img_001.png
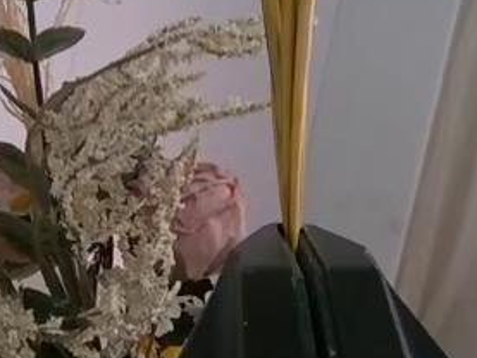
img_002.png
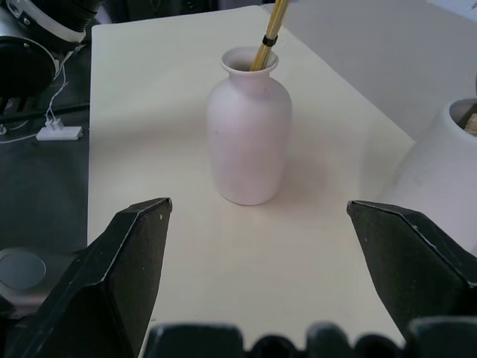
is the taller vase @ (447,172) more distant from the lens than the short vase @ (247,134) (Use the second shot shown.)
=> No.
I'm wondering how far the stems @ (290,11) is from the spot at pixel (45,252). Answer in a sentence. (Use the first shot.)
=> Going straight from the spot at pixel (45,252) to the stems @ (290,11) covers 14.4 centimetres.
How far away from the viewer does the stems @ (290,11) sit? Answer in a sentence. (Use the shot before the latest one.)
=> The distance between the lens and the stems @ (290,11) is 8.4 centimetres.
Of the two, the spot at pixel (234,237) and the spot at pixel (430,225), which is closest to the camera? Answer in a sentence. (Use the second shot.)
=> For the spot at pixel (234,237) versus the spot at pixel (430,225), closer to the camera is the spot at pixel (430,225).
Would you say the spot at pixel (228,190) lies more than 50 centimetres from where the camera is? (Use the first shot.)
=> No.
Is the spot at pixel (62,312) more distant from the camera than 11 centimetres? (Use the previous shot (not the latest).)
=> Yes.
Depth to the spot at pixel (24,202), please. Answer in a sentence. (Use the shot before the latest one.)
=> The scene depth at the spot at pixel (24,202) is 21.1 centimetres.
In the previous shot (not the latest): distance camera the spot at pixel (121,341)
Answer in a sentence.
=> The spot at pixel (121,341) lies at roughly 20.2 centimetres from the camera.
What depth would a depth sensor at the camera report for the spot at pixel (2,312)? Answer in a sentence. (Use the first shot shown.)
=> The picture puts the spot at pixel (2,312) at a depth of 20.4 centimetres.
